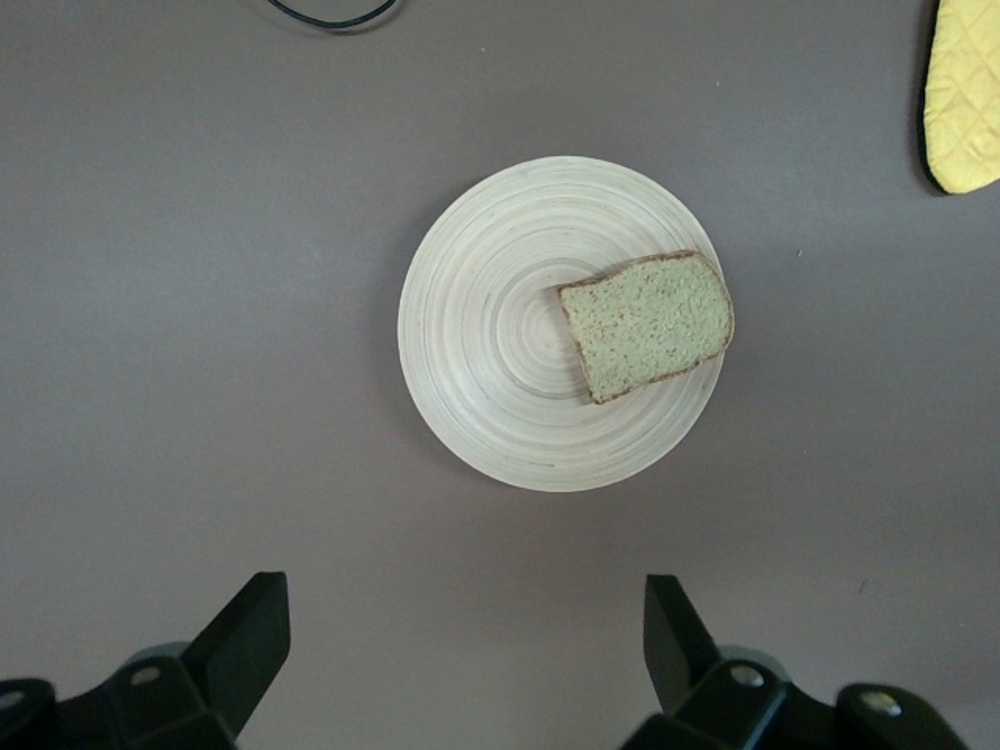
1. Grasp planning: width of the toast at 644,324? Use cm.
14.4 centimetres
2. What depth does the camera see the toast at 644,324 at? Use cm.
55.5 centimetres
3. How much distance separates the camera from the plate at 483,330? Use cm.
57.1 centimetres
